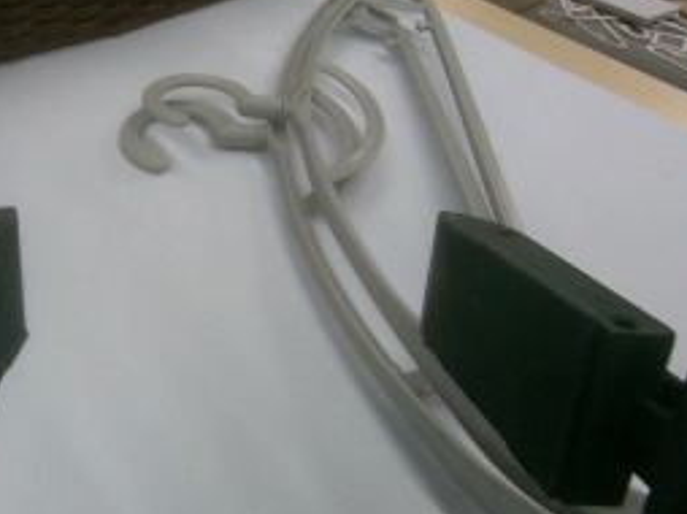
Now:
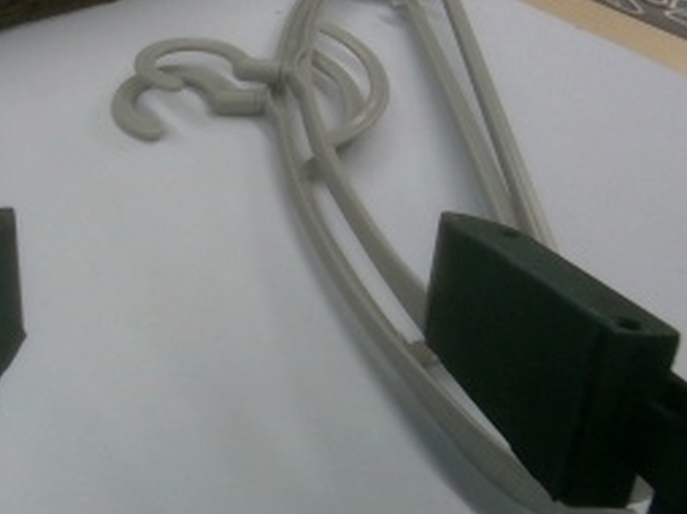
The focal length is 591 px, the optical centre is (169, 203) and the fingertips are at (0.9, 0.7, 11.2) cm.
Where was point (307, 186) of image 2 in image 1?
[307, 220]
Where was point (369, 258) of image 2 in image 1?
[366, 291]
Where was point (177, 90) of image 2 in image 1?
[182, 125]
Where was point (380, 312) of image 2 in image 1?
[376, 343]
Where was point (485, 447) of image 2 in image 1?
[477, 474]
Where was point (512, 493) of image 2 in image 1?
out of view
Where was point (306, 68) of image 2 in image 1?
[306, 106]
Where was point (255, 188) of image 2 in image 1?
[257, 220]
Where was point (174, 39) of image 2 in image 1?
[179, 74]
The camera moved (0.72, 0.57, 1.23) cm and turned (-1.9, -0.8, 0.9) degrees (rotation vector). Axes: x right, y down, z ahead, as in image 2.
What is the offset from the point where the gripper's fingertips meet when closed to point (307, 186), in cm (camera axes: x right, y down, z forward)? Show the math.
In image 1: (307, 220)
Lens distortion: small
With the camera's turn undone = (307, 220) rotated by (1.9, 0.8, -0.9) degrees = (316, 198)
Disparity in y = 198 - 186 = 12 px
Pixels from centre = 198 - 203 = -5 px
Depth = (focal length * move down - pixels from centre * move ahead) / disparity = (591 * 0.57 - (-5) * 1.23) / 12 = (336.87 - (-6.15)) / 12 = 343.02 / 12 = 28.6 cm
Right of the camera = (x - centre x) * depth / focal length = (307 - 169) * 28.6 / 591 = 6.7 cm
Down from the camera = (y - centre y) * depth / focal length = (186 - 203) * 28.6 / 591 = -0.8 cm
From the fingertips = (right, down, depth) - fingertips = (6.7, -0.8, 28.6) - (0.9, 0.7, 11.2) = (5.8, -1.5, 17.4) cm
Between the fingers? no
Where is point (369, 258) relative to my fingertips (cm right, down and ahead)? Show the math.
In image 1: (366, 291)
Lens distortion: small, but there's too little parallax to triangulate reliably
Depth ≈ 23.7 cm
Right of the camera = (x - centre x) * depth / focal length = (369 - 169) * 23.7 / 591 = 8.0 cm
Down from the camera = (y - centre y) * depth / focal length = (258 - 203) * 23.7 / 591 = 2.2 cm
From the fingertips = (right, down, depth) - fingertips = (8.0, 2.2, 23.7) - (0.9, 0.7, 11.2) = (7.1, 1.5, 12.5) cm
Between the fingers? no
